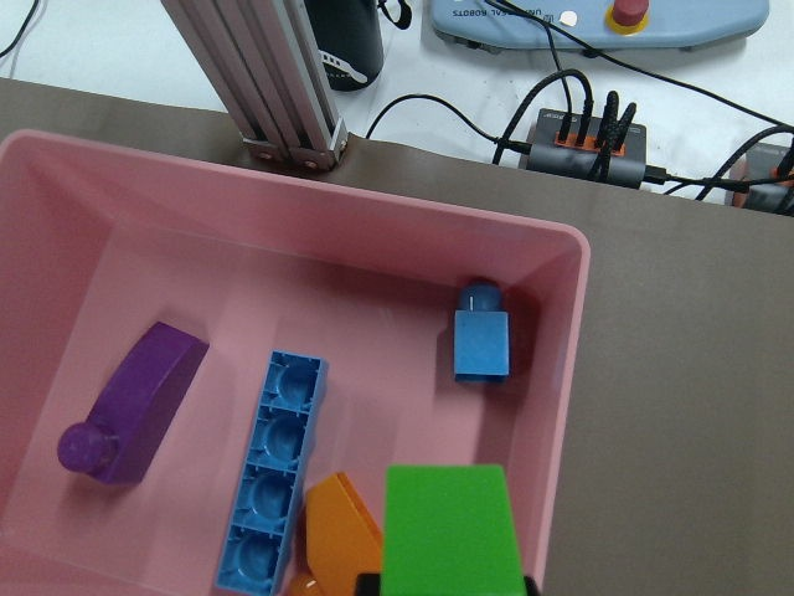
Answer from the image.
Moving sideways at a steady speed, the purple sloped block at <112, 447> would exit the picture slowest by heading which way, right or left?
right
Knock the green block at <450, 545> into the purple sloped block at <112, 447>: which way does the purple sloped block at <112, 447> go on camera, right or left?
left
